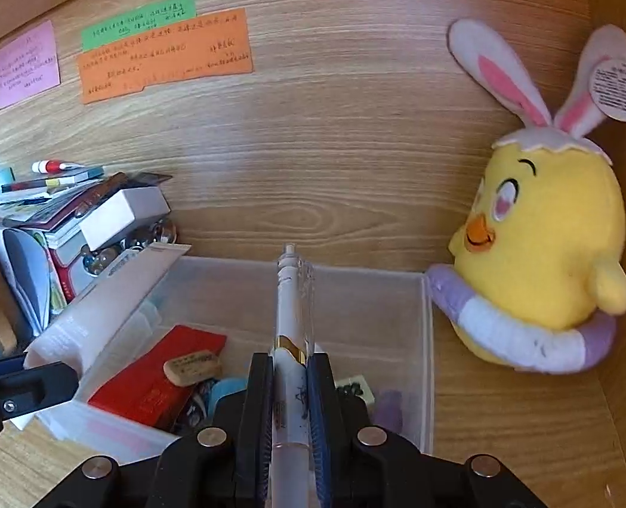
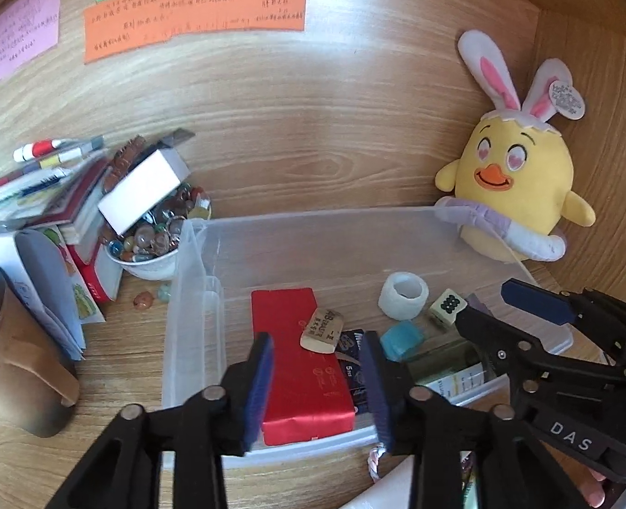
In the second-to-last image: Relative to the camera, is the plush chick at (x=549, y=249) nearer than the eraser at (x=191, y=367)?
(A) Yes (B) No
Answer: A
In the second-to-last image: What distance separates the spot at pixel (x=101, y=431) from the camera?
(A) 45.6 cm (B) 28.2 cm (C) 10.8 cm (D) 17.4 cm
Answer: D
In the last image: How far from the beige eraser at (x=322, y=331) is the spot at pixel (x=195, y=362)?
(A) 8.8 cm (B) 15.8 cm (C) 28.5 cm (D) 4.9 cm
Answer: A
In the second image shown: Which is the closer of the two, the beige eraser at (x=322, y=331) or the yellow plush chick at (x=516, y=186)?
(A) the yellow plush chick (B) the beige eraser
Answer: B
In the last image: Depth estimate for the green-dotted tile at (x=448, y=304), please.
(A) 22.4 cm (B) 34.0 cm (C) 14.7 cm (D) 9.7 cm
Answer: A
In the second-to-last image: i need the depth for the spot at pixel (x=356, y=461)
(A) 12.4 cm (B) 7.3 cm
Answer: B
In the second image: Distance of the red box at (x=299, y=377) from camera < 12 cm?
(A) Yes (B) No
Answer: B
